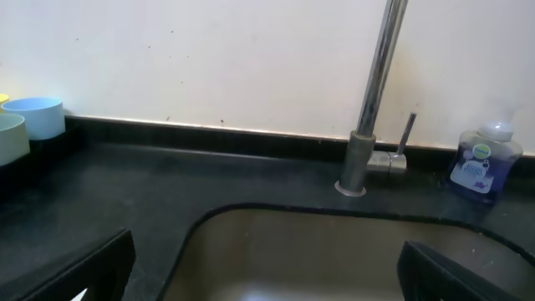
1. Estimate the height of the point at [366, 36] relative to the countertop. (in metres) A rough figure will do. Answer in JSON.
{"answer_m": 0.22}
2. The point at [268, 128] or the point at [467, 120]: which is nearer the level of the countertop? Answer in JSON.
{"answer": "point at [268, 128]"}
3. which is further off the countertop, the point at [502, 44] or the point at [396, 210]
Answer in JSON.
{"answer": "point at [502, 44]"}
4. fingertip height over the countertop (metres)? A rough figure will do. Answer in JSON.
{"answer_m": 0.17}
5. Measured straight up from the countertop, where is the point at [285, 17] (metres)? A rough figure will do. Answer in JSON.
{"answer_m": 0.23}
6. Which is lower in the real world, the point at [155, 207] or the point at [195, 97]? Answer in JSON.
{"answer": "point at [155, 207]"}
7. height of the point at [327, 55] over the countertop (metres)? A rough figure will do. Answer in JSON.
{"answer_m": 0.18}
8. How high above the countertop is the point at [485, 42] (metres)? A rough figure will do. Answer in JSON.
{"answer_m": 0.22}
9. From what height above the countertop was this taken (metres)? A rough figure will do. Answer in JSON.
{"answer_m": 0.24}
